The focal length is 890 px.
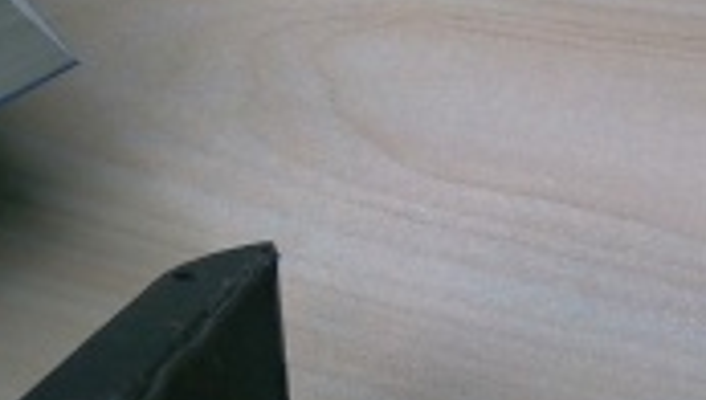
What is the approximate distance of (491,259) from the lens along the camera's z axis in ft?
0.398

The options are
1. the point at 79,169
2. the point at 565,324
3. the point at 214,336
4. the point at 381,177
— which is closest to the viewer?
the point at 214,336

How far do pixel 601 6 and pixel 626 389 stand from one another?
67 mm

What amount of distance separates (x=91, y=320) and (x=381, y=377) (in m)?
0.045

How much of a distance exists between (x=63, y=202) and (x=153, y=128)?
1.8cm

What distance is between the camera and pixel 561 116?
131 millimetres

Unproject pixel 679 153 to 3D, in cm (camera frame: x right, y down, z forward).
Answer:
(4.6, -0.7, 12.1)

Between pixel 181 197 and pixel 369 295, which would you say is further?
pixel 181 197

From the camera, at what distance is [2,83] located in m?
0.123

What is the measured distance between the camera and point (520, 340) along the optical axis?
11.3 centimetres

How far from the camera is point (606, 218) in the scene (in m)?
0.119

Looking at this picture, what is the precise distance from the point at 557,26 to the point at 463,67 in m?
0.017

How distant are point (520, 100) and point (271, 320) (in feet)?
0.216

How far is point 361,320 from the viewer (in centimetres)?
12.2

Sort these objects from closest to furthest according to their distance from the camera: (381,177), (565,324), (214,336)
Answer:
(214,336)
(565,324)
(381,177)

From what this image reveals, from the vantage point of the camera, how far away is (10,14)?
121 mm

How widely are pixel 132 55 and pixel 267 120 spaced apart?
0.110ft

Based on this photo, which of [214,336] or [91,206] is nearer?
[214,336]

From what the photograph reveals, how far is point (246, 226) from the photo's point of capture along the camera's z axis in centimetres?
13.8

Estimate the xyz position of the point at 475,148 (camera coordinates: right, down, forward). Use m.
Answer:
(0.019, -0.008, 0.133)

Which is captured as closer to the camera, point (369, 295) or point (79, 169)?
point (369, 295)

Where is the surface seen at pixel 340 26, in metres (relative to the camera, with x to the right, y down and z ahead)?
(-0.001, -0.030, 0.157)

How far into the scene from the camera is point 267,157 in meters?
0.144
